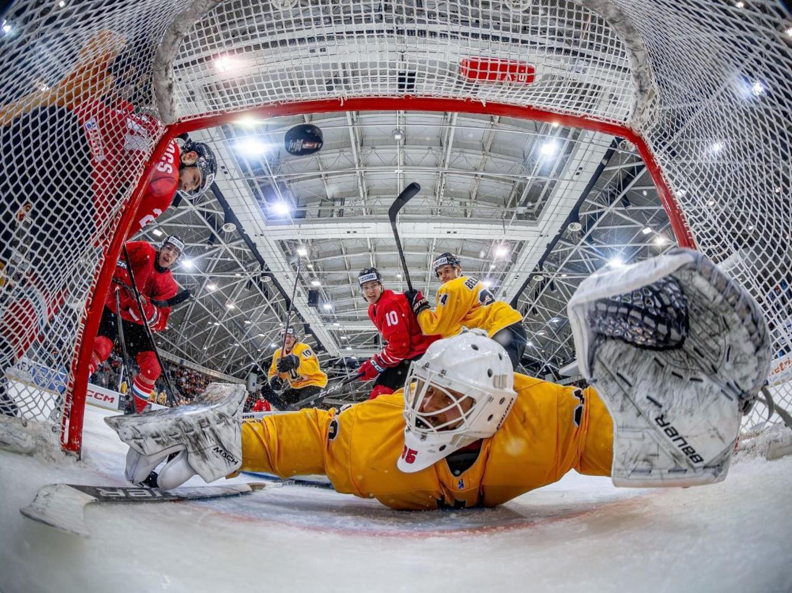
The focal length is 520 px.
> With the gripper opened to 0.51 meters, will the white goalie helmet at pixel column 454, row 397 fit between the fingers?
yes
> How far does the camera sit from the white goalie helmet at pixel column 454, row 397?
1.19 meters
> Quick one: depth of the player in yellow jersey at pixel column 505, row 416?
1.26 meters
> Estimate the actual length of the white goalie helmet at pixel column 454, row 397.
0.37 meters
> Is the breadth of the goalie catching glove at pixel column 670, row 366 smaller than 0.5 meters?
yes
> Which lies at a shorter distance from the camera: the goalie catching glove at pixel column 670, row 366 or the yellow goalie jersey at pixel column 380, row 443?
the goalie catching glove
